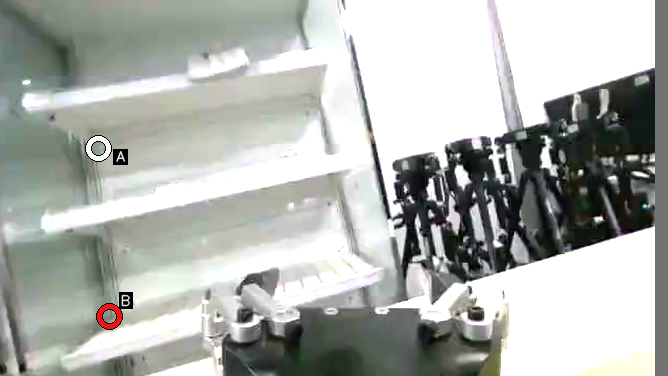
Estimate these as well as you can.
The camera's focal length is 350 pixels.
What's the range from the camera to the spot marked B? 4.0 ft
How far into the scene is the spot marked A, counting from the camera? 4.3 ft
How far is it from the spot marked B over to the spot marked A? 2.0 ft
